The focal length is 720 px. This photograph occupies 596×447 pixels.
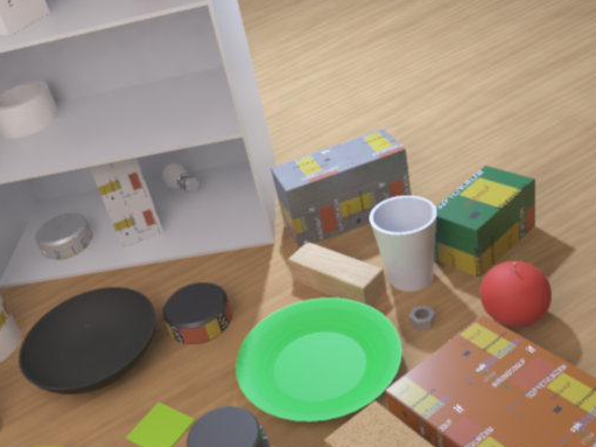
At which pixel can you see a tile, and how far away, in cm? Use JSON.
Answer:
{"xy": [160, 430], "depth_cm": 77.9}

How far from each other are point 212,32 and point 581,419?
2.405ft

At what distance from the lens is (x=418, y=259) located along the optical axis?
33.79 inches

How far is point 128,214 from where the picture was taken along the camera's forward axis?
3.454 ft

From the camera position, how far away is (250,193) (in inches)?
44.75

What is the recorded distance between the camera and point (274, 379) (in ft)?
2.651

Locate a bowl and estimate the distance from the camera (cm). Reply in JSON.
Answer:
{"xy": [88, 341], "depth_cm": 91.9}

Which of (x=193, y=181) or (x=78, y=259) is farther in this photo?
(x=193, y=181)

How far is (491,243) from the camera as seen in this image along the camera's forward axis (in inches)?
34.78

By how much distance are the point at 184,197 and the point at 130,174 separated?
156 mm

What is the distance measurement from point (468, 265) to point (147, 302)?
1.306ft

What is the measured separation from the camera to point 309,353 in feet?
2.732

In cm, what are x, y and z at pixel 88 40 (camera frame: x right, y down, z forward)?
(-32.3, -28.3, 108.7)

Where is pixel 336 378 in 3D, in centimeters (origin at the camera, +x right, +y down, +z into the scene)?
(4.2, 17.0, 79.4)

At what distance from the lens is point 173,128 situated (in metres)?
0.974

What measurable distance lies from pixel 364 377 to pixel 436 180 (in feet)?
1.284

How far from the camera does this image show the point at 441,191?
1050mm
